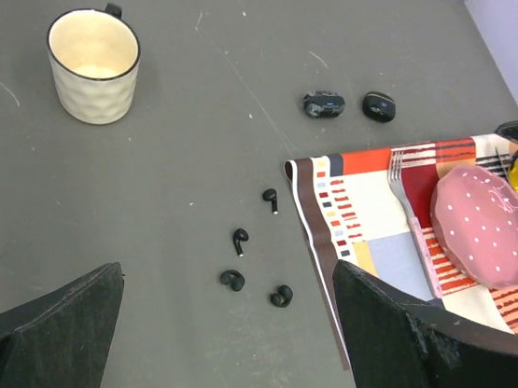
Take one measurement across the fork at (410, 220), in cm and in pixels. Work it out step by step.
Real span ≈ 20.4 cm
Endpoints: (391, 153), (431, 291)
Span in pixels = sqrt((431 - 391)^2 + (291 - 153)^2) = 144 px
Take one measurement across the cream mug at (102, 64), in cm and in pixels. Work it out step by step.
Real span ≈ 8.6 cm
Endpoints: (53, 73), (139, 58)
Span in pixels = sqrt((139 - 53)^2 + (73 - 58)^2) = 87 px
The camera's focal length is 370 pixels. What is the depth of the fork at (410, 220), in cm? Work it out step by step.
Distance = focal length * real span / span in pixels = 370 * 20.4 / 144 = 52.4 cm
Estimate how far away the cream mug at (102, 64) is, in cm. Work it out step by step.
Distance = focal length * real span / span in pixels = 370 * 8.6 / 87 = 36.6 cm
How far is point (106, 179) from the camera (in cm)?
40.9
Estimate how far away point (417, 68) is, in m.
0.65
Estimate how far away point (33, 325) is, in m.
0.09
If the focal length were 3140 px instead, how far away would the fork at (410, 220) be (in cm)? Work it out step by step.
Distance = focal length * real span / span in pixels = 3140 * 20.4 / 144 = 444.8 cm
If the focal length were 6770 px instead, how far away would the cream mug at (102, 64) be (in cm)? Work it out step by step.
Distance = focal length * real span / span in pixels = 6770 * 8.6 / 87 = 669.2 cm
